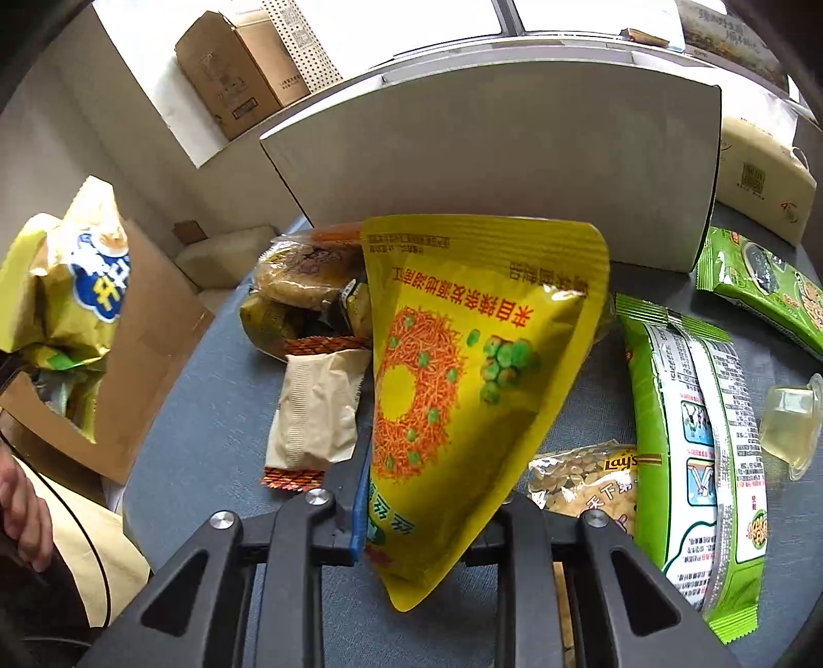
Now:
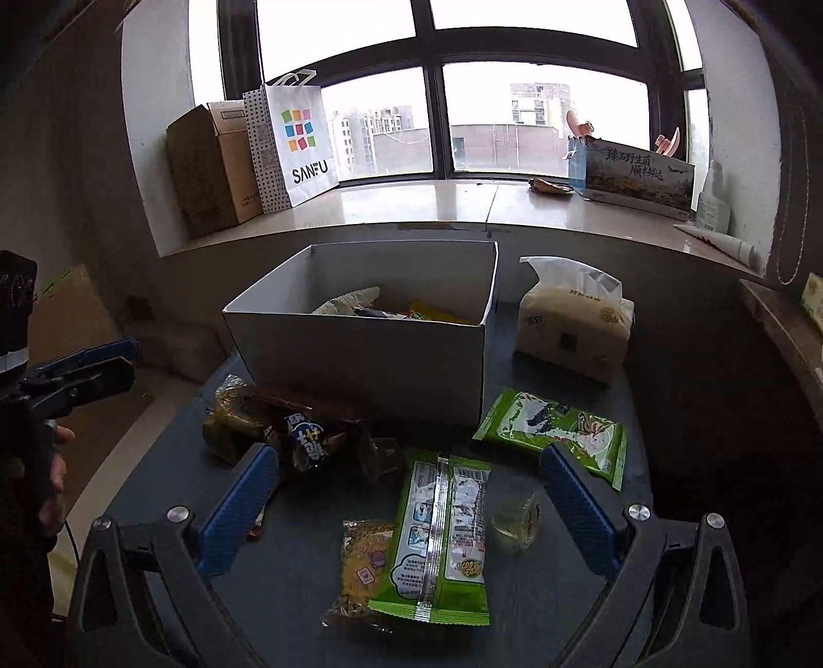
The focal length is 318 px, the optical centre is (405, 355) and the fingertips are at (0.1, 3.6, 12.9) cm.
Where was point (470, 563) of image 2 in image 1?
[760, 520]
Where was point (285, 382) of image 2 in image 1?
[366, 214]
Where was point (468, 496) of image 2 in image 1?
[736, 386]
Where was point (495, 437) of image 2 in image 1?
[729, 288]
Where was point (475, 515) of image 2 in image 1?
[751, 422]
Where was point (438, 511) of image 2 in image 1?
[714, 419]
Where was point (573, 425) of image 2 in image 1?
[795, 286]
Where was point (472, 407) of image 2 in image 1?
[691, 236]
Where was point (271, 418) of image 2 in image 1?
[353, 274]
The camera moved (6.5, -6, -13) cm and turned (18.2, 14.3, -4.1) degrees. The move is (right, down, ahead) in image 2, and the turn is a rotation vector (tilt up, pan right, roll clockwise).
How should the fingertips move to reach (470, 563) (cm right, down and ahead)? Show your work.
In image 1: (760, 520)
Lens distortion: too large to triangulate
Estimated depth ≈ 18.0 cm
Right of the camera ≈ 4.5 cm
Down from the camera ≈ 14.2 cm
Offset = (right, down, depth) - fingertips = (4.5, 14.2, 18.0) - (0.1, 3.6, 12.9) = (4.4, 10.6, 5.1) cm
Would closing now pinch that exact spot? no
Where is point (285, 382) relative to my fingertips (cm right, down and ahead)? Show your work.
In image 1: (366, 214)
Lens distortion: too large to triangulate
Estimated depth ≈ 35.6 cm
Right of the camera ≈ -14.3 cm
Down from the camera ≈ 3.2 cm
Offset = (right, down, depth) - fingertips = (-14.3, 3.2, 35.6) - (0.1, 3.6, 12.9) = (-14.4, -0.4, 22.7) cm
Would closing now pinch that exact spot? no
